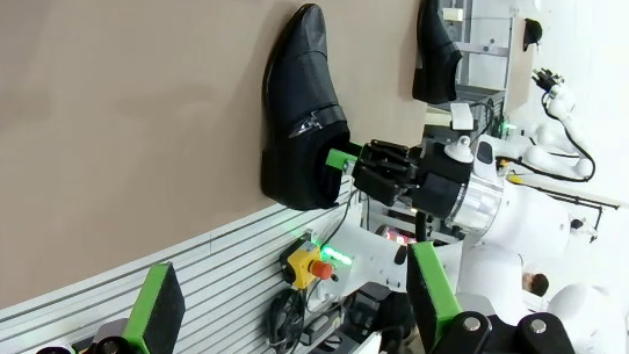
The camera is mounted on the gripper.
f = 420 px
Could you tell me the width of the glossy black shoe at column 304, row 117?
a) 2.1 centimetres
b) 4.5 centimetres
c) 21.3 centimetres
d) 9.8 centimetres
d
Actual length of the glossy black shoe at column 304, row 117, please.
a) 57.6 centimetres
b) 26.7 centimetres
b
How far off is the glossy black shoe at column 304, row 117 from whoever took this picture?
a) 240.2 centimetres
b) 110.8 centimetres
c) 23.6 centimetres
d) 51.1 centimetres
d
